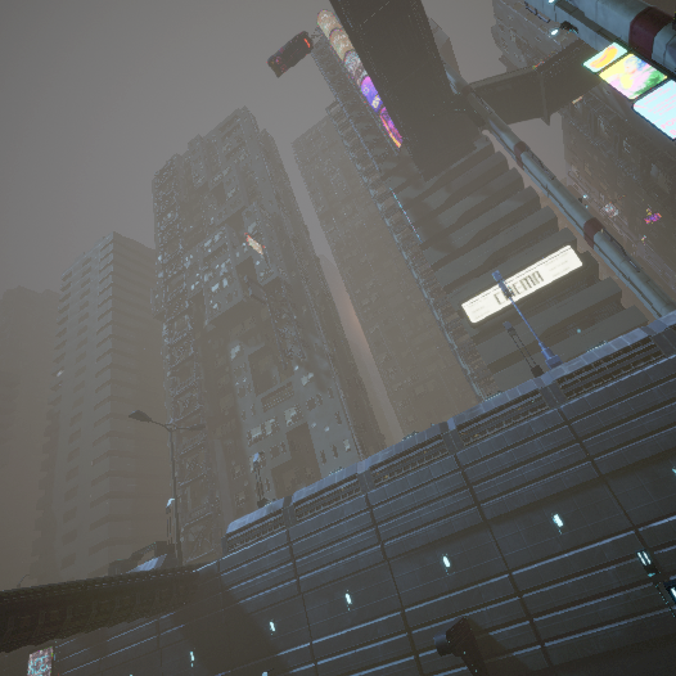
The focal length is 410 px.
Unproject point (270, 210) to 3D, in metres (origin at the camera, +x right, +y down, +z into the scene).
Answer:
(-10.34, -19.61, 61.87)

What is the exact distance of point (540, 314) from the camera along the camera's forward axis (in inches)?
1367

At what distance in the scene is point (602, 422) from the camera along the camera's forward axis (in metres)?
20.4

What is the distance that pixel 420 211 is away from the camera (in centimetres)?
4448

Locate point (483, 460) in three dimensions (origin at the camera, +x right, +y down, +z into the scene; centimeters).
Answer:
(795, 664, 2274)

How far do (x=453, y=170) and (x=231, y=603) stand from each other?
43995mm

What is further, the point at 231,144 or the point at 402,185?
the point at 231,144

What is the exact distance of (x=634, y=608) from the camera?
17.8 meters

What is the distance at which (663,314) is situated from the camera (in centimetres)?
2320

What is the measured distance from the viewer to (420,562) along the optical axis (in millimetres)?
22732

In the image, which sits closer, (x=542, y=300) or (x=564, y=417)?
(x=564, y=417)

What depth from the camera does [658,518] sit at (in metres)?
18.6

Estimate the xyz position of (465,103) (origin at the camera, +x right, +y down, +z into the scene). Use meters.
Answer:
(11.48, -21.17, 35.84)

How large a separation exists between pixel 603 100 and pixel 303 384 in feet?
141

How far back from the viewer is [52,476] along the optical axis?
66430mm

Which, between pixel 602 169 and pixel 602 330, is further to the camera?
pixel 602 169

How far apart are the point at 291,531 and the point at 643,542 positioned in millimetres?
18765

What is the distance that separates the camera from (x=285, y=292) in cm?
5138

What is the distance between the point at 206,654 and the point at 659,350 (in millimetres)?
32073

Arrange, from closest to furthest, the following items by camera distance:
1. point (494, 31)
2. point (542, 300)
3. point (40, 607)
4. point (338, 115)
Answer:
point (40, 607)
point (542, 300)
point (494, 31)
point (338, 115)

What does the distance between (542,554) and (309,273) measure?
4846cm

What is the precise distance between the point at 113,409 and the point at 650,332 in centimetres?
6856

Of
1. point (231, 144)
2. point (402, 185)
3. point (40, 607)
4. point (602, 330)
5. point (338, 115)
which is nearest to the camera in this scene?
point (40, 607)
